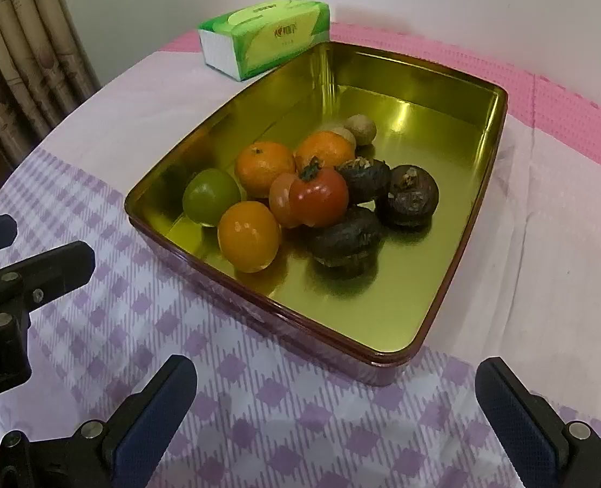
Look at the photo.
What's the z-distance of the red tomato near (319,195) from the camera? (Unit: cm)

about 15.9 cm

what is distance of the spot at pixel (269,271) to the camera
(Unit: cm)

about 19.7 cm

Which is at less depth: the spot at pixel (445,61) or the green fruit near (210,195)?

the green fruit near (210,195)

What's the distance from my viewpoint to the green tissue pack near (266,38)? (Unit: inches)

about 12.3 in

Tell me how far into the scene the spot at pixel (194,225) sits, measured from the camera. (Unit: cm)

about 22.1 cm

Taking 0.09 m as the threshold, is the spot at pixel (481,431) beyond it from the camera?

yes

